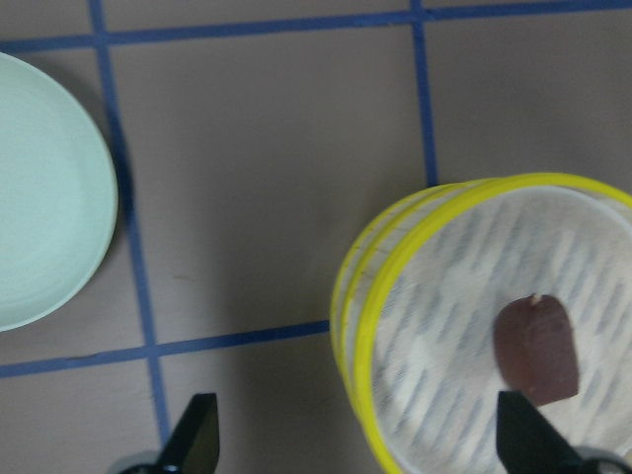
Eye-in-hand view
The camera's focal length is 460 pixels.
- Work out how far point 209,445 is from the camera's viewpoint. [mm]
= 136
- Can you tell if point 333,293 is more than 600mm away from the camera?
= No
- How far is point 578,53 from me, looking through this camera? [mm]
= 388
- From the camera, how far is point 313,104? [mm]
= 376
- need distance point 578,53 to point 209,445
[mm]
= 418
- Depth to point 513,118, please. [mm]
= 388
